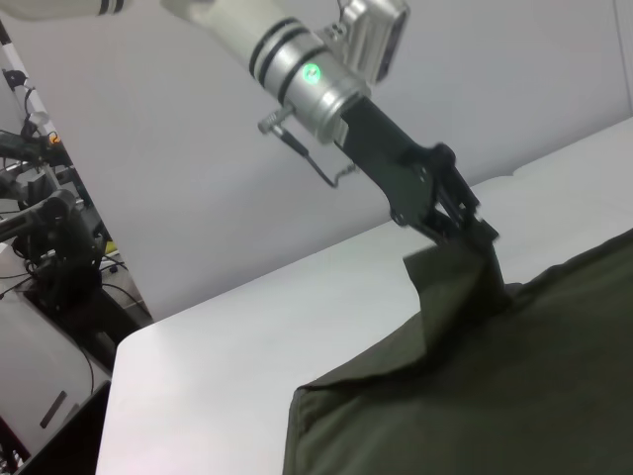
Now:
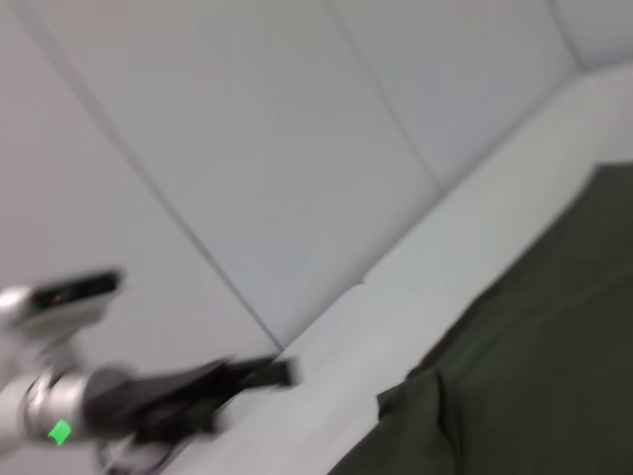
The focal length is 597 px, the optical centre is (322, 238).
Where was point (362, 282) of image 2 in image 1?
[511, 175]
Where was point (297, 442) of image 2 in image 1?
[400, 293]
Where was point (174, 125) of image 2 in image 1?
out of view
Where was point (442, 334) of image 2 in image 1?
[595, 243]
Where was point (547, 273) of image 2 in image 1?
out of view
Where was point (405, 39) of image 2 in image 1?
out of view
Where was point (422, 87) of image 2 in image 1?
out of view
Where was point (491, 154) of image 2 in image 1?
out of view
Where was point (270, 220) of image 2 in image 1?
[440, 76]
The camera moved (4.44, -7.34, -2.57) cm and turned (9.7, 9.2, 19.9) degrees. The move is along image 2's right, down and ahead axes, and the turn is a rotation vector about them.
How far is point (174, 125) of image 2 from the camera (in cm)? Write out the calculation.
Match in image 1: out of view, so can't triangulate
Depth ~ 83.7 cm
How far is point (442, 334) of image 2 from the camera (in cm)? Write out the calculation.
Match in image 1: (595, 243)
Lens distortion: small
Without the rotation = (595, 243) rotated by (-9.7, -9.2, -19.9) degrees = (492, 267)
Disparity in y = 267 - 334 = -67 px
Pixels from centre = 267 - 238 = 29 px
Depth = (focal length * move down - pixels from centre * move ahead) / disparity = (597 * (-7.34) - 29 * (-2.57)) / (-67) = (-4381.98 - (-74.53)) / (-67) = -4307.45 / (-67) = 64.3 cm
